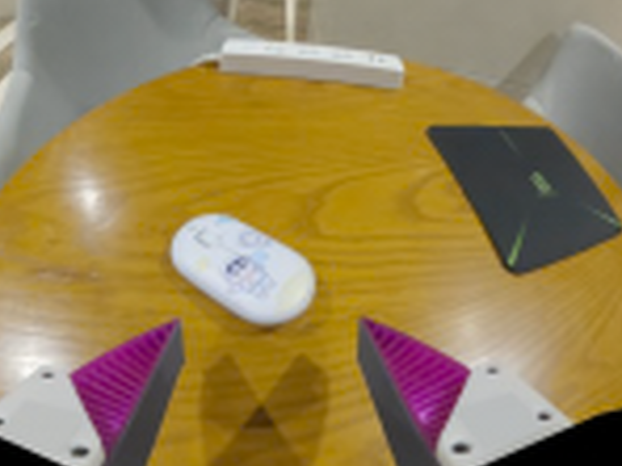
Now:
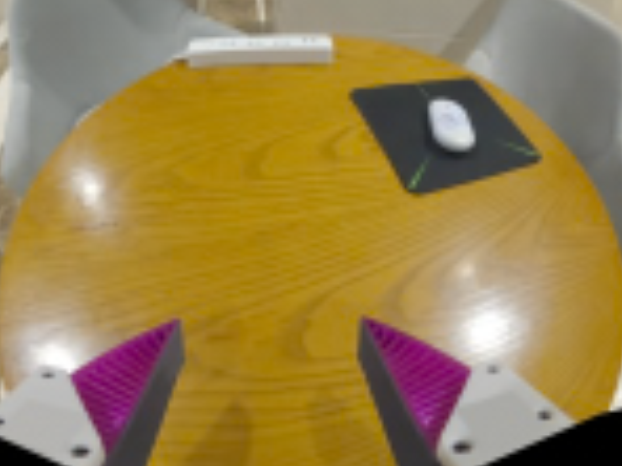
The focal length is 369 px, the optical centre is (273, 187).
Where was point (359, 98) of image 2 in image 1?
[436, 136]
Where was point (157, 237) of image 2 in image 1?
[156, 305]
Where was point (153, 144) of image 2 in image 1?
[163, 164]
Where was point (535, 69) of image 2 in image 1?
[583, 123]
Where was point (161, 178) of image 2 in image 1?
[170, 214]
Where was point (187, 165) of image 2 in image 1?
[208, 201]
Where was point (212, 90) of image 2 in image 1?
[249, 102]
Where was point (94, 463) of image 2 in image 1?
on the gripper
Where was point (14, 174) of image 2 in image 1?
out of view
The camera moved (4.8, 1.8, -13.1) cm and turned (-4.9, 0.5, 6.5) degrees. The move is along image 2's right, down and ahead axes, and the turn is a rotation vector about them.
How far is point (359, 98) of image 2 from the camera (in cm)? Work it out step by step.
In image 1: (436, 136)
Lens distortion: too large to triangulate
Estimated depth ≈ 50.9 cm
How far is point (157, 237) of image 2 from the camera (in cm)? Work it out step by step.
In image 1: (156, 305)
Lens distortion: too large to triangulate
Estimated depth ≈ 37.3 cm
